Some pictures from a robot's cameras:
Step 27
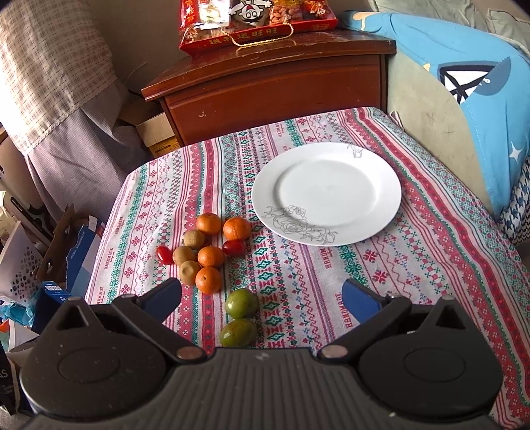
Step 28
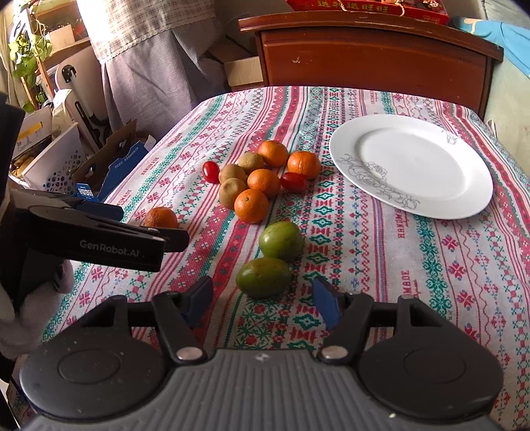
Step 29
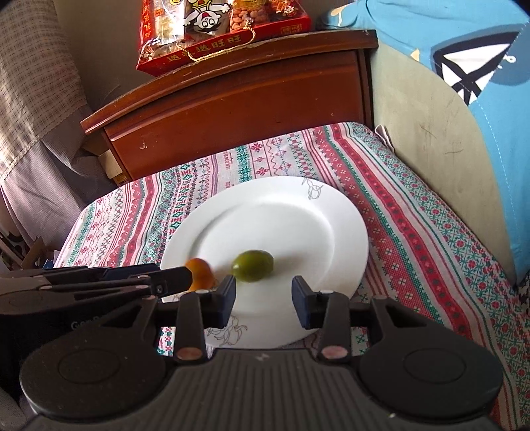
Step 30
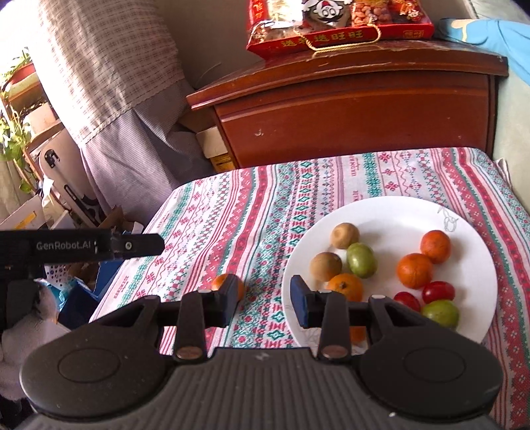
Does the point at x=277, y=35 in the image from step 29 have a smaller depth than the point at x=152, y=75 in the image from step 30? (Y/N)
Y
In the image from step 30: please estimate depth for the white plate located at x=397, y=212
24.1 cm
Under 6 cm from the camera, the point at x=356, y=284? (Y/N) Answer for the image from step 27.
N
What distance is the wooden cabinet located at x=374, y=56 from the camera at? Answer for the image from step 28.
32.2 cm
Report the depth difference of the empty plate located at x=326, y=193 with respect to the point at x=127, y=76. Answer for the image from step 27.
-35.2 cm
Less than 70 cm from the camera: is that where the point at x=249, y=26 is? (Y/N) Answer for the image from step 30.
Y
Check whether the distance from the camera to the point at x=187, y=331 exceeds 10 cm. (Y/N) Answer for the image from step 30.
N
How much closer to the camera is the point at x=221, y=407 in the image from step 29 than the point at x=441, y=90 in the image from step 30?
18.8 cm
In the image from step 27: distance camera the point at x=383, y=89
41.7 cm
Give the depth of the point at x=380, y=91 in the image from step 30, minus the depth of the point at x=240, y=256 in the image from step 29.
5.7 cm
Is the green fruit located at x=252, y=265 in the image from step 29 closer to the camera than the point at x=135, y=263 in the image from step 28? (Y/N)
N
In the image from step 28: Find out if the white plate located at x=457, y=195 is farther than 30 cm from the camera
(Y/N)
N
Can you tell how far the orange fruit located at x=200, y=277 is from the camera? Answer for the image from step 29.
20.3 cm
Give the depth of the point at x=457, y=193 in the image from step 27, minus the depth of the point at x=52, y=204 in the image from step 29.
-21.3 cm
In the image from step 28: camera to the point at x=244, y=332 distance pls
14.9 cm
